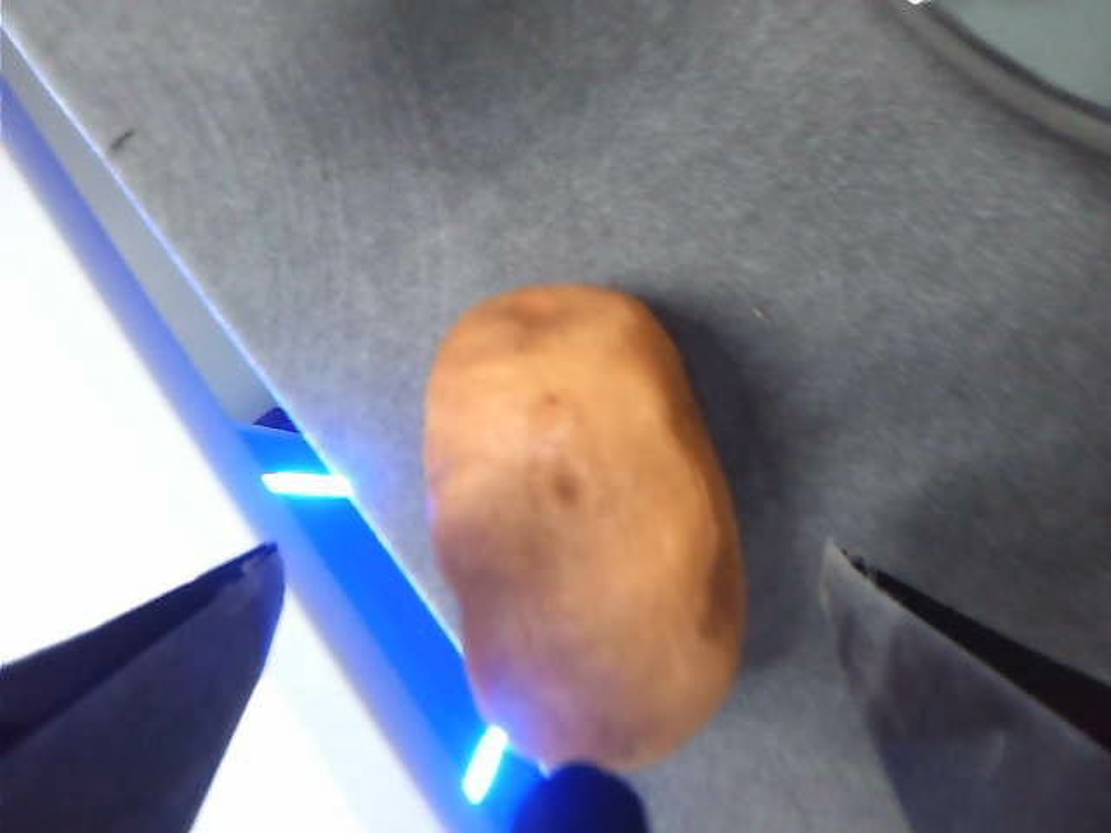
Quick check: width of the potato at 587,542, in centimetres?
~5.7 cm
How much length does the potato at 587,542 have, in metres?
~0.093 m
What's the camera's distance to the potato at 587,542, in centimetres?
~13.7 cm
